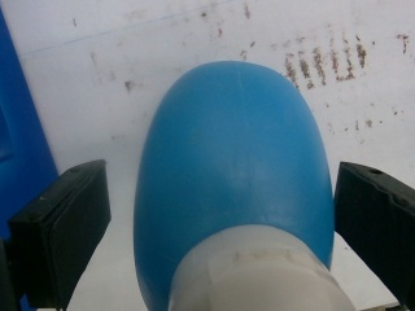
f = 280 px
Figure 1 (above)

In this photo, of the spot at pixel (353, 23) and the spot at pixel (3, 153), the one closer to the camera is the spot at pixel (3, 153).
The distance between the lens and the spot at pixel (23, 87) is one hundred ninety-seven millimetres.
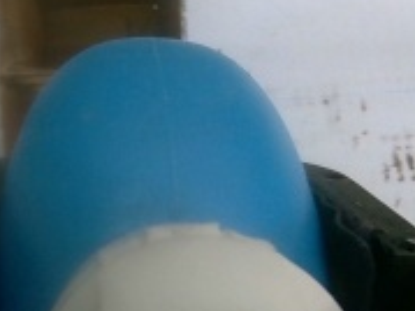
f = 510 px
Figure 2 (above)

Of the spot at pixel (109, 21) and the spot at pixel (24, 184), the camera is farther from the spot at pixel (109, 21).
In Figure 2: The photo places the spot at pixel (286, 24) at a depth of four hundred sixty millimetres.
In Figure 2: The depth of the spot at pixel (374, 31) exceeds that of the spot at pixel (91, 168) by three hundred ninety-eight millimetres.
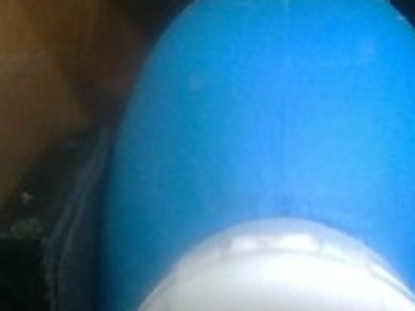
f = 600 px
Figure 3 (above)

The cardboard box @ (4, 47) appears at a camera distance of one hundred seven millimetres.
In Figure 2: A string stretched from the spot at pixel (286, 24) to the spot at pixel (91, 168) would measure four hundred eleven millimetres.
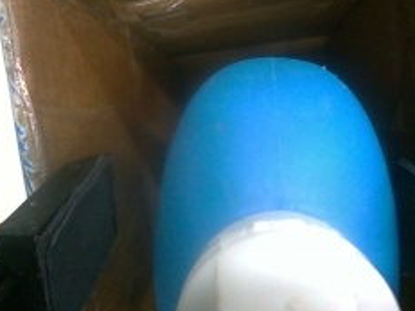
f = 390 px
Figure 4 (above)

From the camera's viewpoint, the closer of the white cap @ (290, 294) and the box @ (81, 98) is the white cap.
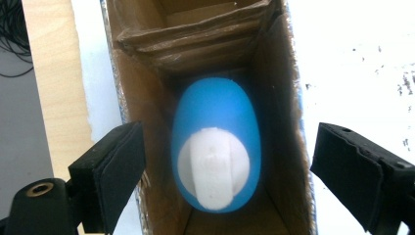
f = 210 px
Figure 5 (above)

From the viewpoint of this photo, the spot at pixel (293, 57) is one hundred sixteen millimetres away.
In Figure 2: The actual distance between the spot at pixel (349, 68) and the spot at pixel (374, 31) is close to thirty-nine millimetres.
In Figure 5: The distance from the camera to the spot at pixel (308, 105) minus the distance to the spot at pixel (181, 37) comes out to one hundred thirty-eight millimetres.
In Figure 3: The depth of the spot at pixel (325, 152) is seventy-six millimetres.
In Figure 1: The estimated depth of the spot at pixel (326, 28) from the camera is two hundred seventeen millimetres.
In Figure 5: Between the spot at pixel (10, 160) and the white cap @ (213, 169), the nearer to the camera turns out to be the white cap @ (213, 169).
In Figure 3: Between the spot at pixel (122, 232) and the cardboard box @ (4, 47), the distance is forty-five millimetres.
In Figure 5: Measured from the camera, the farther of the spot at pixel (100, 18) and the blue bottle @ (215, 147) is the spot at pixel (100, 18).
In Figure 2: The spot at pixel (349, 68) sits four hundred sixty-seven millimetres from the camera.
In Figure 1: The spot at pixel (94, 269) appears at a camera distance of two hundred forty-six millimetres.
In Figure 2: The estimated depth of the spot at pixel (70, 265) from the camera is sixty-nine millimetres.
